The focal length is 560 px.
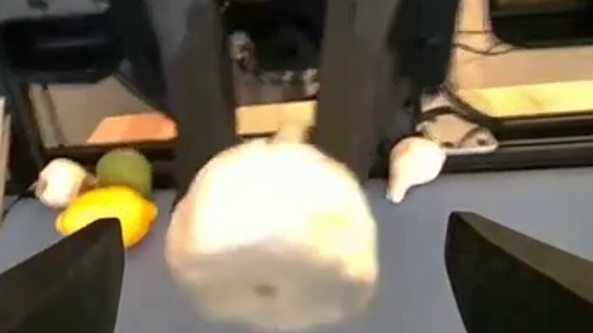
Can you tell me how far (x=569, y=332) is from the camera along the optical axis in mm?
78

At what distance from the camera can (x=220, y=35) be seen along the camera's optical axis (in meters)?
0.119

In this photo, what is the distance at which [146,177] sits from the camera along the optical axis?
0.500 meters

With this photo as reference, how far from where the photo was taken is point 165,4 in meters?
0.122

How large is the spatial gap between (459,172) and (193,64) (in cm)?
45.5

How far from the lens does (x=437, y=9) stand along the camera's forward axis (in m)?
0.135

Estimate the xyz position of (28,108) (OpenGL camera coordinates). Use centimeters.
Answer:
(-26.0, 5.6, -50.9)

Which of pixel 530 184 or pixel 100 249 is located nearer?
pixel 100 249

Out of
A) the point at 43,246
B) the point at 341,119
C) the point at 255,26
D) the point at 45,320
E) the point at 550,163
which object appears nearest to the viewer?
the point at 45,320

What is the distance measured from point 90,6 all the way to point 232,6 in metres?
0.040

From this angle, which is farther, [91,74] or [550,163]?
[550,163]

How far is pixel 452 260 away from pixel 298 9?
0.083 metres

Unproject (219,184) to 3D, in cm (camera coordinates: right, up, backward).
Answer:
(-1.2, -0.3, -8.6)

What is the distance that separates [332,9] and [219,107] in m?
0.032

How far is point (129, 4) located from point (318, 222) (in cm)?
8.1

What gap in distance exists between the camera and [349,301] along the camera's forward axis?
85 mm

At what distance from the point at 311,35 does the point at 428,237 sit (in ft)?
1.046

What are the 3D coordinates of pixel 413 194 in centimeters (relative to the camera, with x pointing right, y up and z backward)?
(10.0, -2.5, -50.9)

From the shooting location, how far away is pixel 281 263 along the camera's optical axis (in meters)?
0.082

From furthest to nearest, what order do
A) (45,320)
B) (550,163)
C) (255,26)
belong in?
1. (550,163)
2. (255,26)
3. (45,320)

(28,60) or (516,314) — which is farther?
(28,60)

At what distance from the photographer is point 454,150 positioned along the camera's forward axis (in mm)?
535

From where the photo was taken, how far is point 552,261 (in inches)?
3.48
